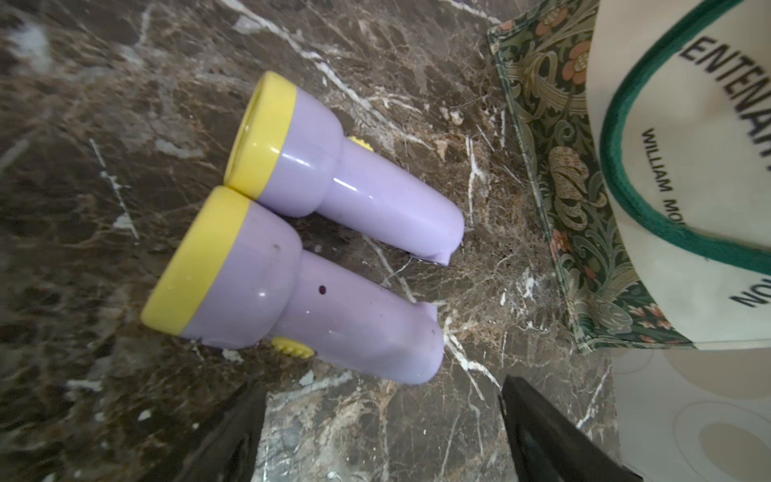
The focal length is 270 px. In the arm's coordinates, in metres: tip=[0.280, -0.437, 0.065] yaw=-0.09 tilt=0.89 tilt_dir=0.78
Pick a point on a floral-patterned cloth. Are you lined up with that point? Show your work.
Floral-patterned cloth: at (542, 44)
Going straight down, the gripper lands at: (321, 364)
Gap right in the image ≈ 0.183 m
Gap up in the image ≈ 0.238 m
Image right, in the arm's axes = (cos(yaw), sin(yaw)) = (cos(-0.09), sin(-0.09)) = (0.996, -0.090)
Image up, in the arm's axes = (-sin(yaw), cos(yaw)) = (0.090, 0.996)
Move = gap right × image right + gap up × image up = 0.183 × (0.996, -0.090) + 0.238 × (0.090, 0.996) = (0.204, 0.221) m
Target = tip + move = (0.280, -0.437) + (0.204, 0.221) = (0.484, -0.216) m
Length of the move = √(0.204² + 0.221²) = 0.301 m
Lined up (within 0.02 m)? 0.301 ≥ 0.02, so no
